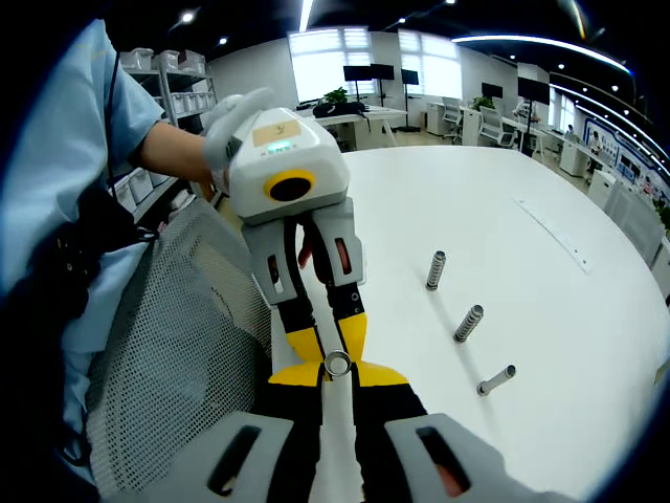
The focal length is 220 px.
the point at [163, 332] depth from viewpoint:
6.4 inches
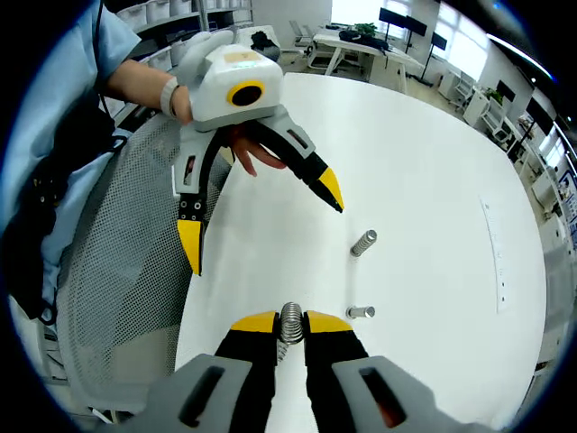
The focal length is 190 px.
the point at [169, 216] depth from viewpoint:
9.9 inches
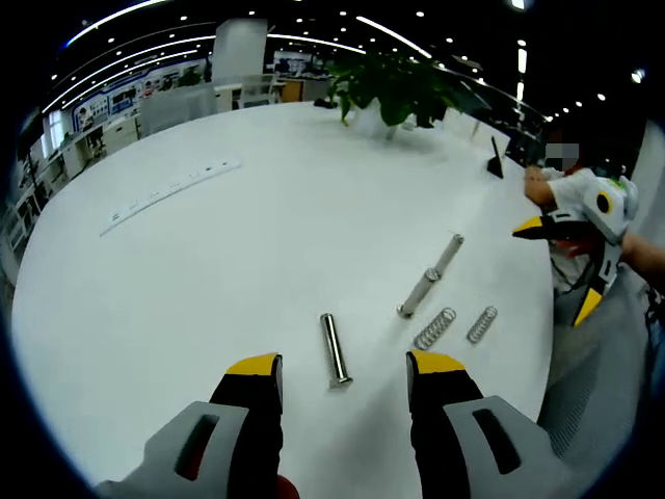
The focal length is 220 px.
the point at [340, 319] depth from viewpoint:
7.4 inches
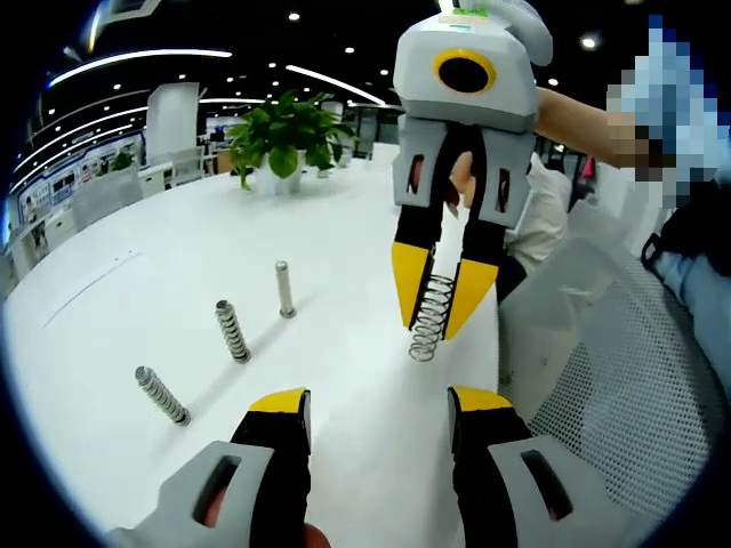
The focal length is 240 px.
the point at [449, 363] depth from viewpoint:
8.3 inches
